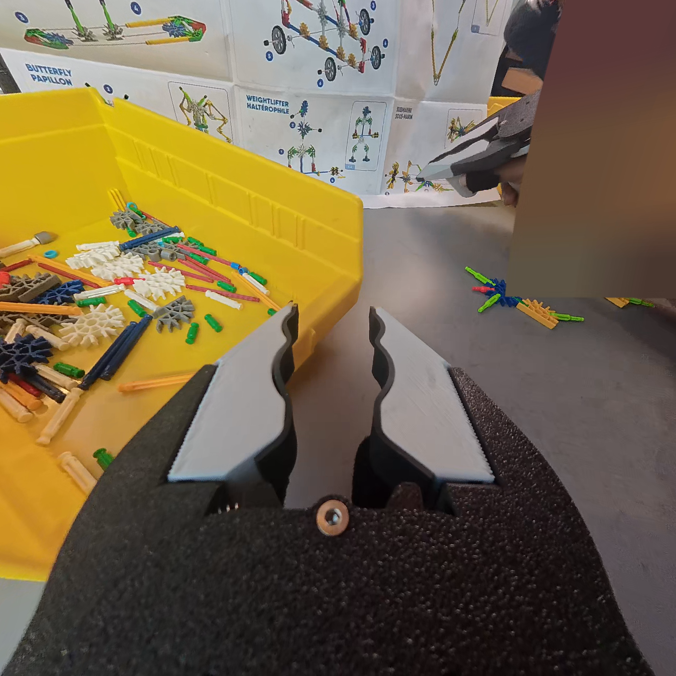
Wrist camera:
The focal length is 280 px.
The spot at pixel <147, 358> vs the grey table at <420, 263>, which is nearer the lens?
Answer: the spot at pixel <147, 358>
Need depth of the yellow bin at <256, 183> from the camera. Measure in centimeters.
Answer: 21.0 centimeters
Quick one: depth of the spot at pixel <162, 562> (centimeters)?
Answer: 4.6 centimeters
What is the distance between the camera and the spot at pixel <204, 8> (centimeters)?
Answer: 23.8 centimeters
What distance separates the spot at pixel <318, 174> from the camera (centimeters)?
Answer: 37.8 centimeters
